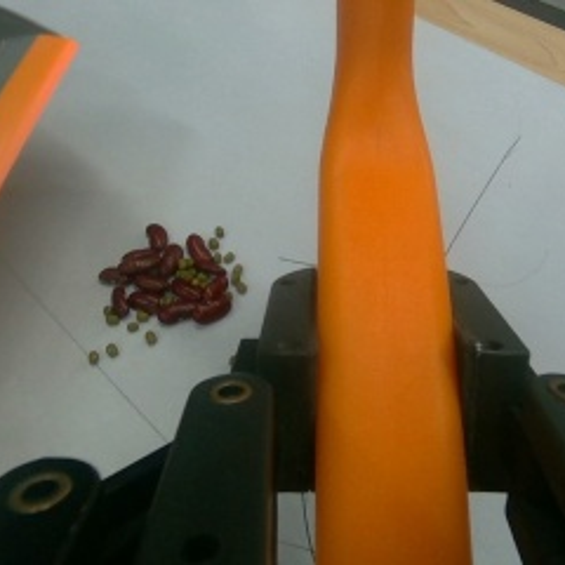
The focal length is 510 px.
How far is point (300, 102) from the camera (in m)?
0.296
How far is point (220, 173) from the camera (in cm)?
26.0
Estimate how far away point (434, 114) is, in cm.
29.3
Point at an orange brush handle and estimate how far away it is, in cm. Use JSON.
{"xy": [391, 474], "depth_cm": 7.3}
